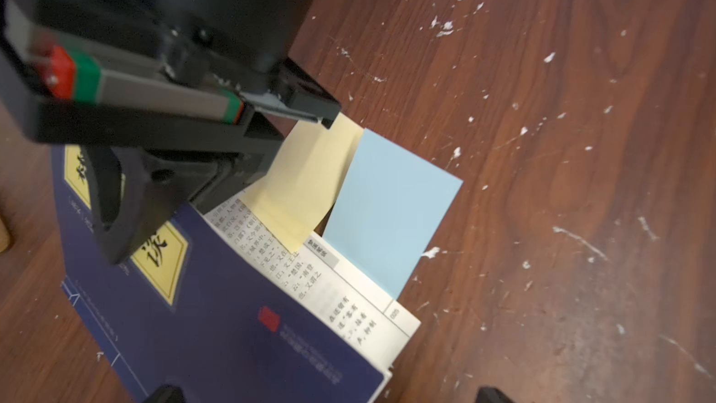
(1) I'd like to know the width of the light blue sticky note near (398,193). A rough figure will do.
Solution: 5 cm
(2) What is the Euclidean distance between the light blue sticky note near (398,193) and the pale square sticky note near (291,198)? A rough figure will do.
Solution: 7 cm
